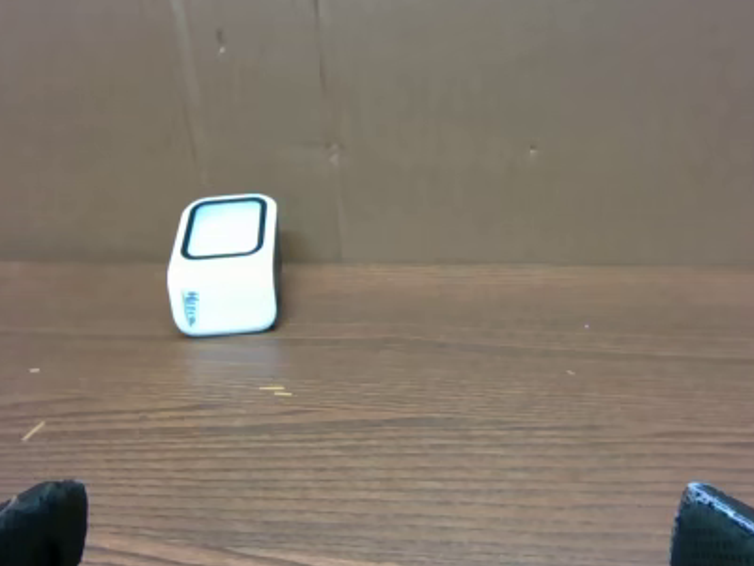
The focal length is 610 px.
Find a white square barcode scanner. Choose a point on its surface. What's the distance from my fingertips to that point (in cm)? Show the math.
Where the fingertips would meet: at (373, 516), depth ≈ 9.5 cm
White square barcode scanner: at (222, 273), depth ≈ 51.4 cm
Ahead = object depth - fingertip depth = 51.4 - 9.5 = 41.9 cm
Right of the fingertips ≈ -12.7 cm
Down from the fingertips ≈ -5.1 cm
Distance = √(ahead² + right² + down²) = √(41.9² + (-12.7)² + (-5.1)²) = 44.1 cm
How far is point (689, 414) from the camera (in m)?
0.394
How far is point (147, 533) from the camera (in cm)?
33.6
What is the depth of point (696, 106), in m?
0.536
